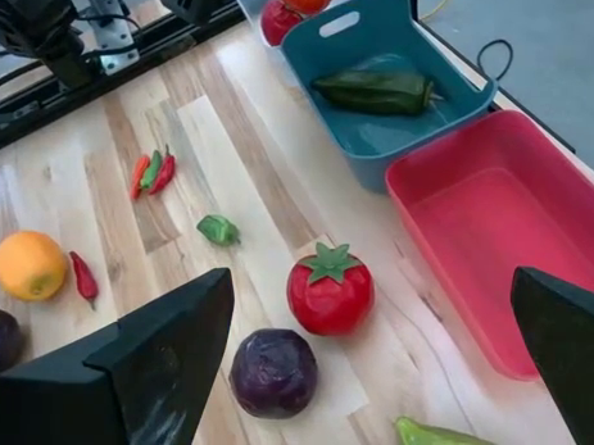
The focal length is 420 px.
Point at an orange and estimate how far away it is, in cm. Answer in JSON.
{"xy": [28, 257], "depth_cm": 39.6}
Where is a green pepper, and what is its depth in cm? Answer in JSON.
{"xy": [376, 92], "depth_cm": 43.3}
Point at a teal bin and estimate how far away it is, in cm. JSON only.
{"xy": [362, 35], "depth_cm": 46.6}
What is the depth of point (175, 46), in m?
0.581
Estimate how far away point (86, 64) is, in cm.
55.2
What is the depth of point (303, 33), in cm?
44.0
